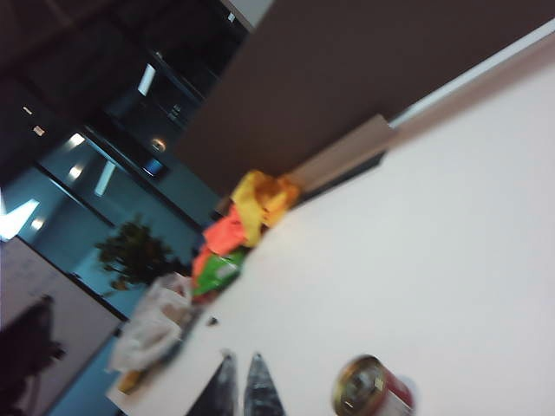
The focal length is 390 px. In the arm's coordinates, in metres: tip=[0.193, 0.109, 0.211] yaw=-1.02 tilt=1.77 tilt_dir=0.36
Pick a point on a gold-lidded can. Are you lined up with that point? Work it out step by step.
Gold-lidded can: pixel (367, 389)
Where the gripper would land if it went straight down: below the picture
Gap right in the picture ≈ -0.054 m
Gap up in the picture ≈ 0.176 m
Picture right, in the arm's axes = (cos(yaw), sin(yaw)) = (cos(-1.02), sin(-1.02)) = (0.523, -0.852)
Picture up, in the arm's axes = (-sin(yaw), cos(yaw)) = (0.852, 0.523)
Move = gap right × picture right + gap up × picture up = -0.054 × (0.523, -0.852) + 0.176 × (0.852, 0.523) = (0.122, 0.138) m
New position = tip + move = (0.193, 0.109) + (0.122, 0.138) = (0.315, 0.247) m
Length of the move = √(0.122² + 0.138²) = 0.184 m
Lined up (within 0.02 m)? 0.184 ≥ 0.02, so no
